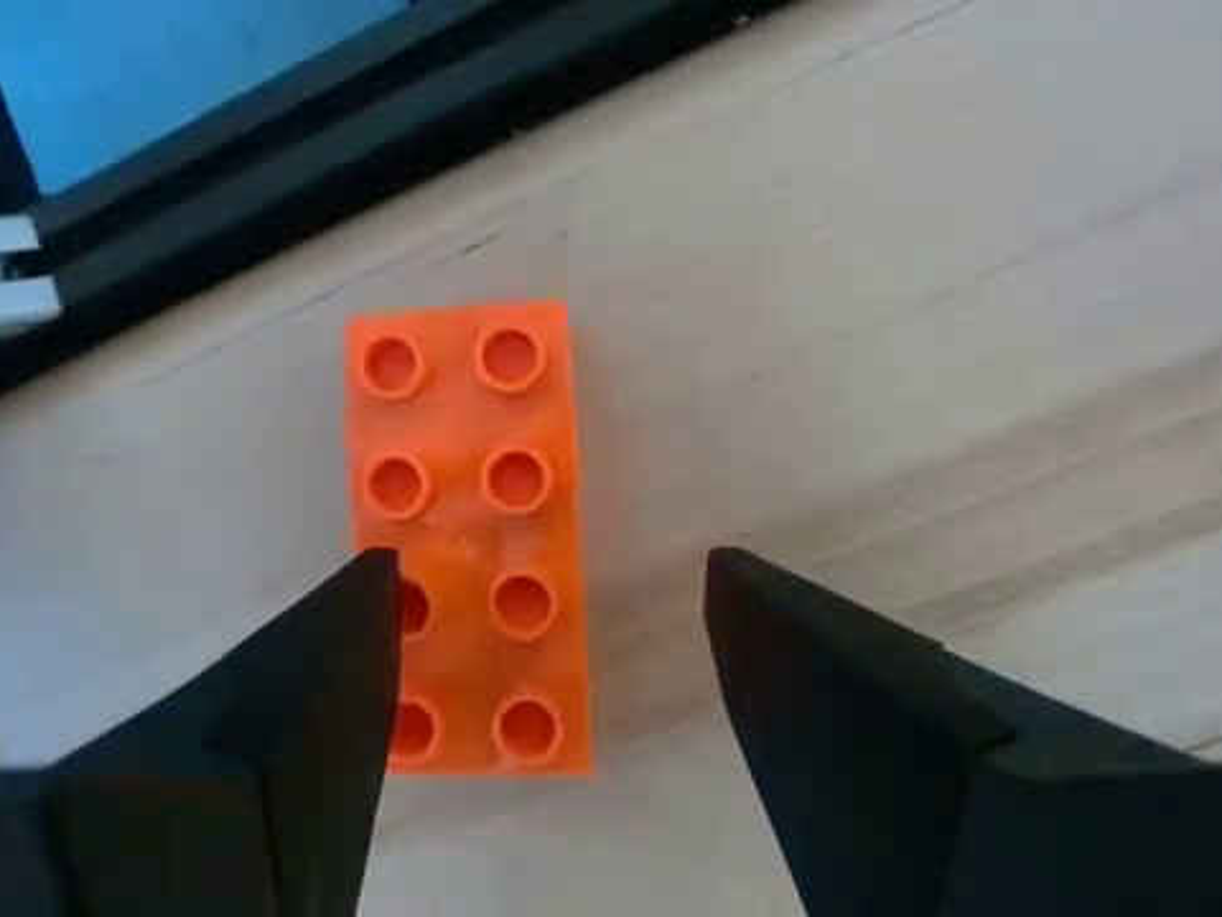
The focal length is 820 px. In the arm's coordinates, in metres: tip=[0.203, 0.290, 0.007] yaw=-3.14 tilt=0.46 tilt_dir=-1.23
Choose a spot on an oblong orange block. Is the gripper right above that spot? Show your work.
Oblong orange block: at (467, 510)
Going straight down, the gripper lands at: (572, 593)
Error right in the picture: about -0.014 m
Error up in the picture: about 0.011 m
Picture right, in the arm's axes = (cos(yaw), sin(yaw)) = (cos(-3.14), sin(-3.14)) = (-1.000, -0.002)
Picture up, in the arm's axes = (-sin(yaw), cos(yaw)) = (0.002, -1.000)
Move = error right * picture right + error up * picture up = -0.014 * (-1.000, -0.002) + 0.011 * (0.002, -1.000) = (0.014, -0.011) m
Goal = tip + move = (0.203, 0.290) + (0.014, -0.011) = (0.217, 0.279) m
Length of the move = sqrt(0.014^2 + (-0.011)^2) = 0.018 m
Lined up (within 0.02 m)? 0.018 < 0.02, so yes
